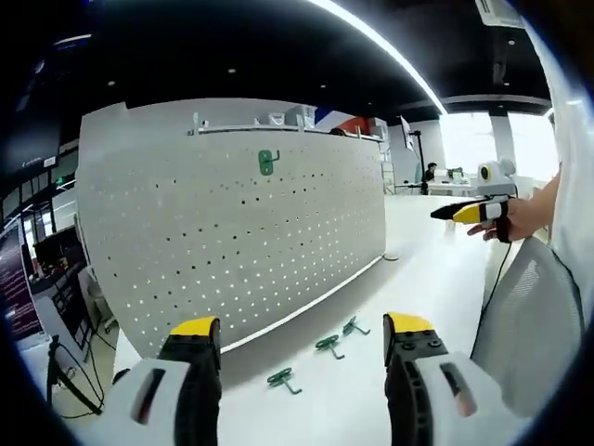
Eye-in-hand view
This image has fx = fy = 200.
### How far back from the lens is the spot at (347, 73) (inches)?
96.0 in.

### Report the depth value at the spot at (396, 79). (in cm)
257.2 cm.

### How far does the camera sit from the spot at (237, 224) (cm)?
29.9 cm.

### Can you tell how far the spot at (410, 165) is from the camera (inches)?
181.1 in.

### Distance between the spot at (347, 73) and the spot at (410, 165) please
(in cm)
324.2 cm.

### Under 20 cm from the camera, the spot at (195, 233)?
No.

